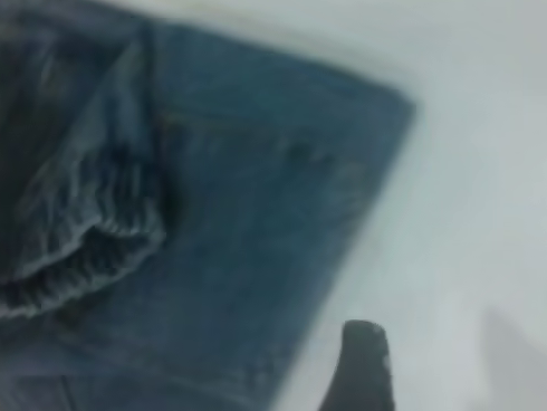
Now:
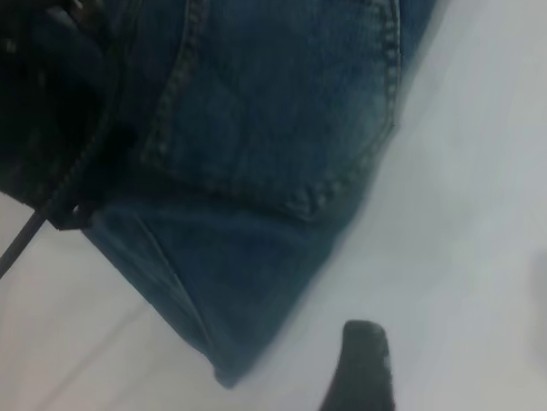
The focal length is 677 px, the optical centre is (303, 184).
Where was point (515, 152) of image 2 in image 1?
[448, 321]
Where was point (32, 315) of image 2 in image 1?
out of view
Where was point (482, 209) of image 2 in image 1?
[418, 383]
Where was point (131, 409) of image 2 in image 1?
out of view
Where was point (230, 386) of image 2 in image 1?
out of view
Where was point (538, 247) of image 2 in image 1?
out of view
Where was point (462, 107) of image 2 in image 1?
[392, 273]
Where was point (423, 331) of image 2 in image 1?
out of view
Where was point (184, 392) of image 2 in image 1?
out of view
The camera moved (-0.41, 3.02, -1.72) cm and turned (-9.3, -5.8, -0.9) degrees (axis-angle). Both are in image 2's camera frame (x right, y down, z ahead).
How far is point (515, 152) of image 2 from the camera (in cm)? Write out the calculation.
Match in image 1: (448, 321)
Lens distortion: small
Corrected for the turn = (448, 321) rotated by (9.3, 5.8, 0.9) degrees = (517, 214)
Disparity in y = 214 - 152 = 62 px
Pixels from centre = 214 - 184 = 30 px
Depth = (focal length * move down - pixels from centre * move ahead) / disparity = (677 * 3.02 - 30 * (-1.72)) / 62 = (2044.54 - (-51.6)) / 62 = 2096.14 / 62 = 33.8 cm
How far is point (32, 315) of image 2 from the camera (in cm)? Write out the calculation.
Match in image 1: out of view, so can't triangulate
Estimated depth: about 44.7 cm
